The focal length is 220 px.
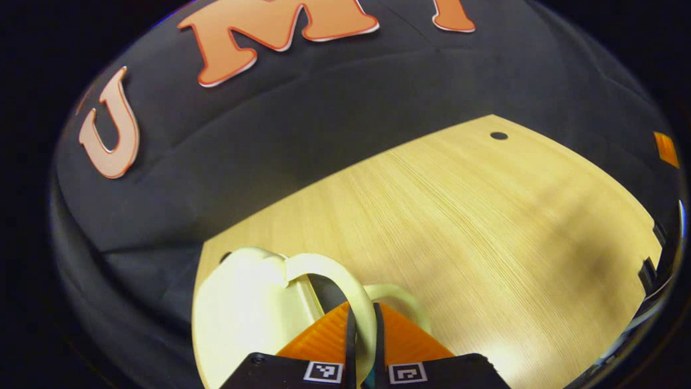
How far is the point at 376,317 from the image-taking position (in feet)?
0.368

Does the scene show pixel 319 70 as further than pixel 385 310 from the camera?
Yes

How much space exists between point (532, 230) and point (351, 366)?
430 millimetres

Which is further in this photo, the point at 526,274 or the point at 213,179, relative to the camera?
the point at 213,179

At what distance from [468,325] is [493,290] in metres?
0.078

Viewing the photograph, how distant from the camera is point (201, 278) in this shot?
503 mm

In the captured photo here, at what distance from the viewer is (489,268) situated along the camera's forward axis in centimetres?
27.9

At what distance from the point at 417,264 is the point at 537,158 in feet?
1.701

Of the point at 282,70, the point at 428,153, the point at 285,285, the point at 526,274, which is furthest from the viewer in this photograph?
the point at 428,153

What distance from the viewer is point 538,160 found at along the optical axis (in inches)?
16.33

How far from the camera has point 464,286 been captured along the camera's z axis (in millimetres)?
274

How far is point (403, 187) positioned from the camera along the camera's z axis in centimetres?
51.2

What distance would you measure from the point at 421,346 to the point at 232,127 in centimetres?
49.2

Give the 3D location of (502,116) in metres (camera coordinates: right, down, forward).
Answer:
(0.553, -0.344, 0.568)

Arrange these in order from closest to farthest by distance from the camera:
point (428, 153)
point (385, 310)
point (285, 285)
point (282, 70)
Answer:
1. point (385, 310)
2. point (285, 285)
3. point (282, 70)
4. point (428, 153)

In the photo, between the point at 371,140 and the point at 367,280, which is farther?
the point at 371,140

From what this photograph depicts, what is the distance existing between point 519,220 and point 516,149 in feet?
1.057

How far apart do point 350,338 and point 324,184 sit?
1.842 ft

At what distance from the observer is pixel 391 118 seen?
0.491 m

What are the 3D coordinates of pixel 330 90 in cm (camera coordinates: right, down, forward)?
(-3.6, -25.4, 40.5)

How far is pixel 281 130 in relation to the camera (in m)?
0.435

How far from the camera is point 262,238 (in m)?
0.545

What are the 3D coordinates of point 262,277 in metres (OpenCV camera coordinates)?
(-0.078, 0.083, 0.170)
